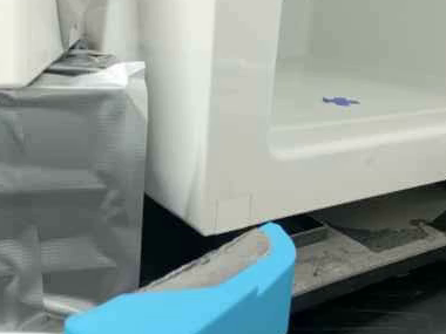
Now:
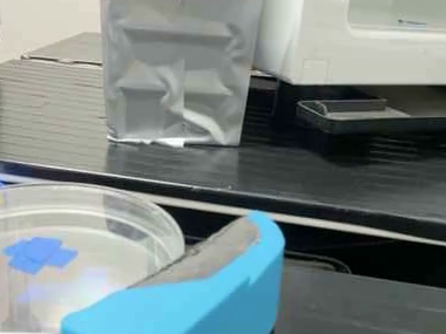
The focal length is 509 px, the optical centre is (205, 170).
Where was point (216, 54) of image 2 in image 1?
[86, 214]
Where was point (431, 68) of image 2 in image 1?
[377, 177]
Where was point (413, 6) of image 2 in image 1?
[327, 59]
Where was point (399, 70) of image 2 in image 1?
[341, 188]
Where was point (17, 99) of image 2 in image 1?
out of view
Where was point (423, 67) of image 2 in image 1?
[367, 178]
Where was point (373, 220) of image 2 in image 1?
out of view
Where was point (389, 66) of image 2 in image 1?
[327, 186]
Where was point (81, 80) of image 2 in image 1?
out of view
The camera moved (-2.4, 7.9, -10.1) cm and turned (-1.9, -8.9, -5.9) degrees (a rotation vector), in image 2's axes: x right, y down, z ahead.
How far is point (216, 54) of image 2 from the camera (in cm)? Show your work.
Same point in image 1: (86, 214)
Lens distortion: small
Corrected for the turn = (86, 214) rotated by (1.9, 8.9, 5.9) degrees = (164, 188)
Shift in y = 188 - 54 = 134 px
Pixels from centre = 188 - 170 = 18 px
Depth = (focal length * move down - pixels from centre * move ahead) / shift = (509 * 7.9 - 18 * (-10.1)) / 134 = (4021.1 - (-181.8)) / 134 = 4202.9 / 134 = 31.4 cm
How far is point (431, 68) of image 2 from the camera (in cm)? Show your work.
Same point in image 1: (377, 177)
Lens distortion: small
Corrected for the turn = (377, 177) rotated by (1.9, 8.9, 5.9) degrees = (470, 183)
Shift in y = 183 - 68 = 115 px
Pixels from centre = 183 - 170 = 13 px
Depth = (focal length * move down - pixels from centre * move ahead) / shift = (509 * 7.9 - 13 * (-10.1)) / 115 = (4021.1 - (-131.3)) / 115 = 4152.4 / 115 = 36.1 cm
